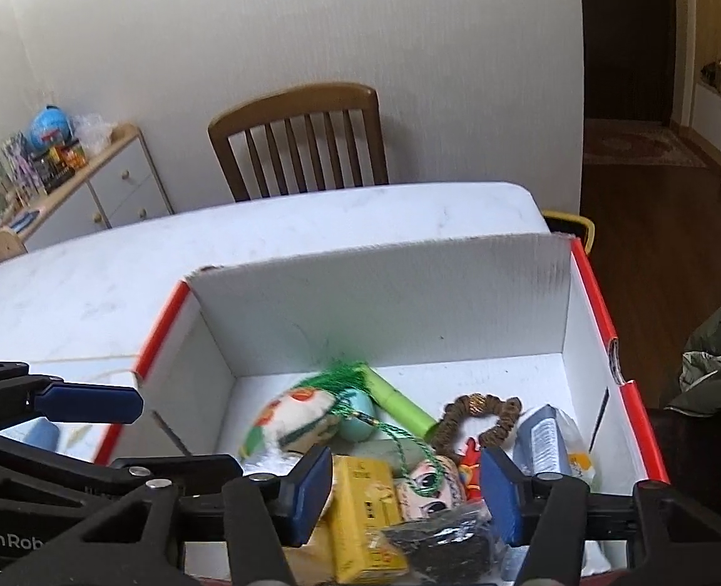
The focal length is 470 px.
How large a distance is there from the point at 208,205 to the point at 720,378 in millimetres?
1416

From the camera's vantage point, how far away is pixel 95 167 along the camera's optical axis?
108.1cm

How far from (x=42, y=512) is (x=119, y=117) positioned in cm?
147.3

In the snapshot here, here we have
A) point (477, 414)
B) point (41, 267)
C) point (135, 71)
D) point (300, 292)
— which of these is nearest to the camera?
point (477, 414)

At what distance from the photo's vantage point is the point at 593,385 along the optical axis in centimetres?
24.4

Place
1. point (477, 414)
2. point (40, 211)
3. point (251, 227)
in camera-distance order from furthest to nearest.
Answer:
1. point (40, 211)
2. point (251, 227)
3. point (477, 414)

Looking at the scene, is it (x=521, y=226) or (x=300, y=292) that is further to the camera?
(x=521, y=226)

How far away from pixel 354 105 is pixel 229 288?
0.865m

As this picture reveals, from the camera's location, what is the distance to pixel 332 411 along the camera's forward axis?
28.1 cm

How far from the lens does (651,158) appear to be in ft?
6.878

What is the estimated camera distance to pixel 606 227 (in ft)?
5.499

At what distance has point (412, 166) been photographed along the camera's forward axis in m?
1.293

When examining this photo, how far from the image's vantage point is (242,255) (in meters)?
0.552

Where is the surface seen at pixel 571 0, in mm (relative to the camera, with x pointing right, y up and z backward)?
(500, 759, -928)

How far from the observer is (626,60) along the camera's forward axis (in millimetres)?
2220

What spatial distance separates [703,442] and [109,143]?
1.574 meters

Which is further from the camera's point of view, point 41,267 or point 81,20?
point 81,20

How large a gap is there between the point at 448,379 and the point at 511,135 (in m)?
1.048

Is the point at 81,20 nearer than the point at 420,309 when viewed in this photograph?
No

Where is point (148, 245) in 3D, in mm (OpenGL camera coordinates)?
(-314, 75, -643)

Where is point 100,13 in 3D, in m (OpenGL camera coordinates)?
(-0.777, 0.834, -1.036)

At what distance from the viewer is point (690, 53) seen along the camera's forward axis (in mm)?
1980

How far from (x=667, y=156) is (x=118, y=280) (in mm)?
2612
